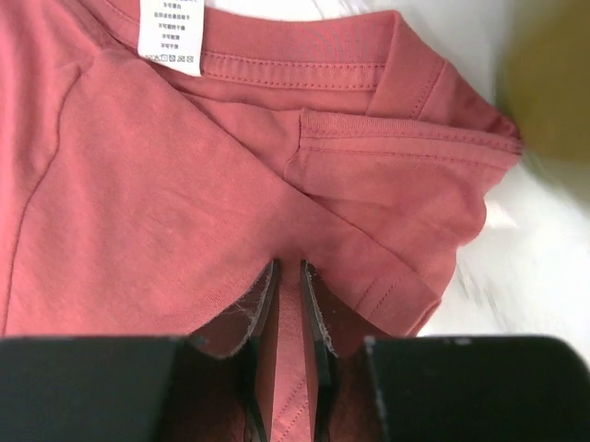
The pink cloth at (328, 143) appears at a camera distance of one hundred forty-four millimetres.
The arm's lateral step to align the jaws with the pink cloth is sixteen millimetres to the right.
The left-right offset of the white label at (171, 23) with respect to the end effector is fifty millimetres to the left.
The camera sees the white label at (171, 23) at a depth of one hundred fifty-four millimetres.
